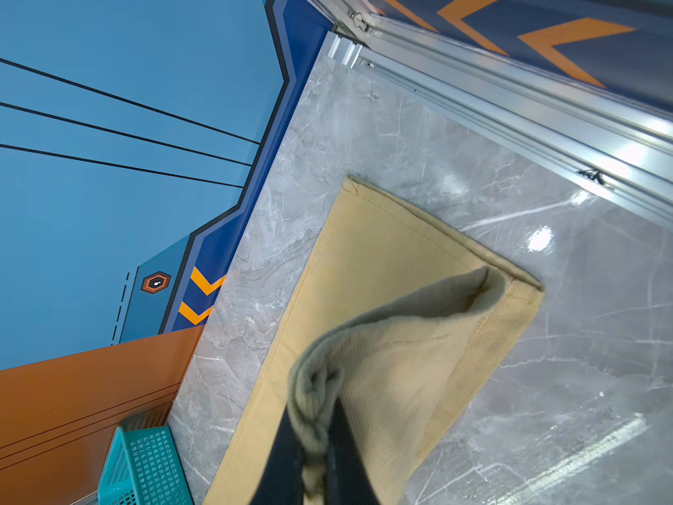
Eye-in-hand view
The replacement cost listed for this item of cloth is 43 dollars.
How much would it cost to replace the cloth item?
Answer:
Replacing it would cost 43 dollars.
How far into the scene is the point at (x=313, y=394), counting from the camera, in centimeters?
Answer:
approx. 7.9 centimetres
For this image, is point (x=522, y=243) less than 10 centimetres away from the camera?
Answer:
no
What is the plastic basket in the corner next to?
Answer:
The teal basket is next to an orange panel.
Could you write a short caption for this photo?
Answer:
A dark gripper pinches a fold of tan fabric above a shiny tabletop.
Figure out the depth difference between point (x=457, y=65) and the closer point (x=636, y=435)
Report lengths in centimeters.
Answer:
approx. 9.9 centimetres
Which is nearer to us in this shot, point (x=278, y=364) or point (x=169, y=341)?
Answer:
point (x=278, y=364)
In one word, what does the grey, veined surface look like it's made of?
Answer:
Marble
